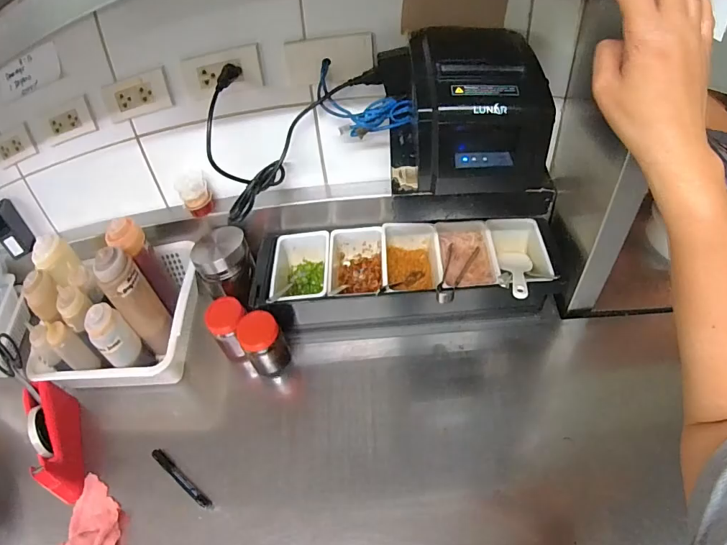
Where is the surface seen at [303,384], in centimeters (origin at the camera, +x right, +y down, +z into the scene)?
(-9.6, 17.2, 67.4)

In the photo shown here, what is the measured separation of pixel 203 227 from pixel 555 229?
2.036 ft

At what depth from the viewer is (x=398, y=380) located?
65.5 cm

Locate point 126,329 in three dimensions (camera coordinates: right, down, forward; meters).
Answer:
(-0.378, 0.076, 0.624)

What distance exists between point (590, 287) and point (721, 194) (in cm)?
45.8

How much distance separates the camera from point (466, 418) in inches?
23.80

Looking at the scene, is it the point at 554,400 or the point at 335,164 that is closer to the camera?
the point at 554,400

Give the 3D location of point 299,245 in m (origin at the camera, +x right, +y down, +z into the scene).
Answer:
(-0.111, -0.048, 0.763)

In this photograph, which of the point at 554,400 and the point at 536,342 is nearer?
the point at 554,400

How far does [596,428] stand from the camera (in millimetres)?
552

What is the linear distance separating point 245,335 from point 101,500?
1.198 feet

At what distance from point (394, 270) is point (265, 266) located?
0.216 m

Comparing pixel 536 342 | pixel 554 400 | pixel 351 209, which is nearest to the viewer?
pixel 554 400

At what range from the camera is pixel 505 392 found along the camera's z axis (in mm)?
625

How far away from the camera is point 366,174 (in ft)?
2.351

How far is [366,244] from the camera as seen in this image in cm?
76.5

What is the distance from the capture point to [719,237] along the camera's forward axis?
21.1cm

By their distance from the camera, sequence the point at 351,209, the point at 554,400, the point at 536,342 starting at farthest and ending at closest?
the point at 351,209, the point at 536,342, the point at 554,400

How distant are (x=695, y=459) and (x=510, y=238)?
1.806 feet

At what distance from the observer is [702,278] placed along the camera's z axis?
223mm

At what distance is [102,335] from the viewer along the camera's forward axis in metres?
0.586

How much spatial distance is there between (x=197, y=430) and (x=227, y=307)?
0.202 metres
